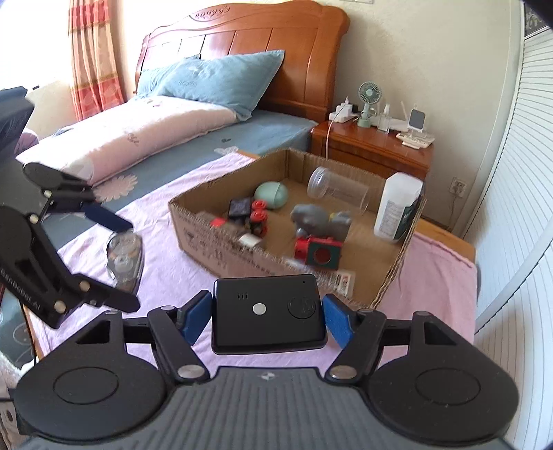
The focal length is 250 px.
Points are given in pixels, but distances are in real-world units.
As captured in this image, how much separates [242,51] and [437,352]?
59.56 inches

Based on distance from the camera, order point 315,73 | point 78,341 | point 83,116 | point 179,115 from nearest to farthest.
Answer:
1. point 78,341
2. point 179,115
3. point 315,73
4. point 83,116

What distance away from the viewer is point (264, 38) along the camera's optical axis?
1038 mm

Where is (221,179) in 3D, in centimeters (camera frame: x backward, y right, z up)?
(-34.7, -6.5, 8.0)

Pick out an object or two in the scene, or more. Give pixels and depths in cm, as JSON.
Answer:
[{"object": "box", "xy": [397, 263], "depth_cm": 21.8}, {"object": "blue pillow", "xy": [211, 81], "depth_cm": 102.5}]

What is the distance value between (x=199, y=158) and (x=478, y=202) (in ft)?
4.147

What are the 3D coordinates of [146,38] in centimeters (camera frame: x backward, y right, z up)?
(-151.6, -103.7, 169.7)

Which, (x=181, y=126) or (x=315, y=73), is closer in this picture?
(x=181, y=126)

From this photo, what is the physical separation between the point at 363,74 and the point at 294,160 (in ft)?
3.141

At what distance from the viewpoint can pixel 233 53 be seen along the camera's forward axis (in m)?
1.167

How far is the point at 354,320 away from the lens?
93 millimetres

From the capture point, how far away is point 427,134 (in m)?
0.945

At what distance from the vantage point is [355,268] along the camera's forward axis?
29.6cm

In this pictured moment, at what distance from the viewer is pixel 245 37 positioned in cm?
109.1

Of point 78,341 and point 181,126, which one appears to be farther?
point 181,126

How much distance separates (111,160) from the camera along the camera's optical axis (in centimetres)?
63.8

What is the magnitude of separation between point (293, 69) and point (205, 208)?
1.039 meters

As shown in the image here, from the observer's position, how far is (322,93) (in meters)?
1.014
